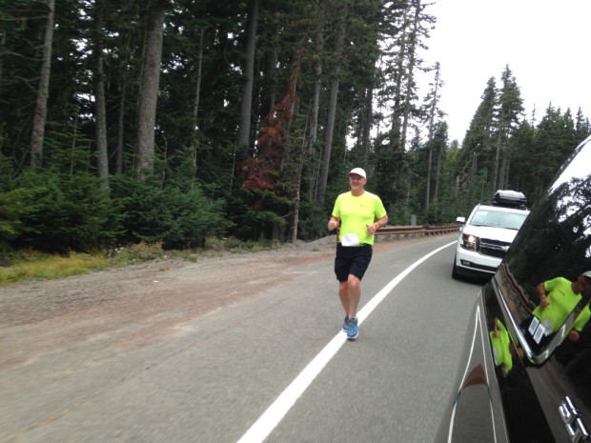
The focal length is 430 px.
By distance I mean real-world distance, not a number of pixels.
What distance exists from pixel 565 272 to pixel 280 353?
3736 mm

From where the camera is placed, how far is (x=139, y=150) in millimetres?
15039

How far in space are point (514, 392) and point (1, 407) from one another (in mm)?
3664

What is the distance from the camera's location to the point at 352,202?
5.48m

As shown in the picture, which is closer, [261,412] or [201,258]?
[261,412]

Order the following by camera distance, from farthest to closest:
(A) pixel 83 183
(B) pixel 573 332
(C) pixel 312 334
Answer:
(A) pixel 83 183, (C) pixel 312 334, (B) pixel 573 332

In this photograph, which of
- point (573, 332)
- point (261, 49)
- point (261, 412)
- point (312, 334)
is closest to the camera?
point (573, 332)

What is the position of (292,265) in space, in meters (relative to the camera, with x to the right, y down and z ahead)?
(-0.09, 1.23, 11.94)

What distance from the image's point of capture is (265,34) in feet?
82.5

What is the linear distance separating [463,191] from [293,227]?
5808 centimetres

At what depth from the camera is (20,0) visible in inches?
555

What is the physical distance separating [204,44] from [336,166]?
50.2 ft

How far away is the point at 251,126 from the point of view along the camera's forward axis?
96.8 ft

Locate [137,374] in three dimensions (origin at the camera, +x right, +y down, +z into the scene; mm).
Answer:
(-1493, 1452, 4039)

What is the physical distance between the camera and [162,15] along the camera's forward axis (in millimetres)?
15266

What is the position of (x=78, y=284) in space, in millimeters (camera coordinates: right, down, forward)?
(-4024, 1167, 7922)

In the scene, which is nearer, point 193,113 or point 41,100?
point 41,100

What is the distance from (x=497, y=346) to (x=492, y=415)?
46 centimetres

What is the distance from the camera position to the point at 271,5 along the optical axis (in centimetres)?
2308

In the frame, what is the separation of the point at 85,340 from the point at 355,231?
345 cm

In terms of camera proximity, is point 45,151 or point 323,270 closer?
point 323,270

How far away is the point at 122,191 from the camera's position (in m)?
13.6

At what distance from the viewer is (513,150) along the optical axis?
6694 cm
